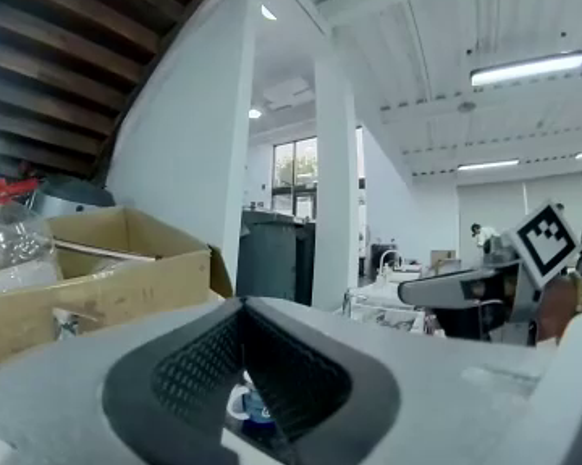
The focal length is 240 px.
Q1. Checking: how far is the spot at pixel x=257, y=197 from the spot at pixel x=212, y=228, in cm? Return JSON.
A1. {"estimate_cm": 542}

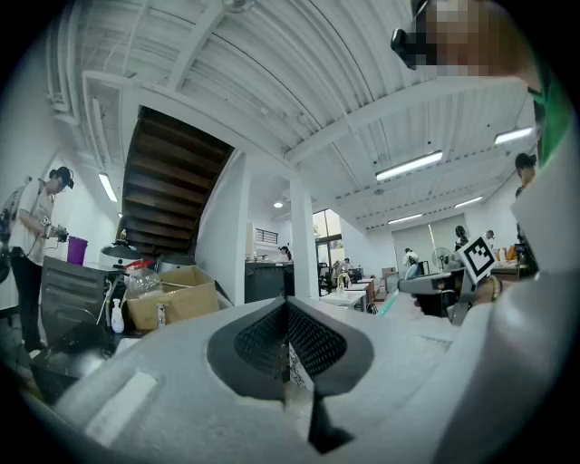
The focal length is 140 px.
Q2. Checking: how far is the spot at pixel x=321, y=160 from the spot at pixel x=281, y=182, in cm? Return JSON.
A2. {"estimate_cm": 336}

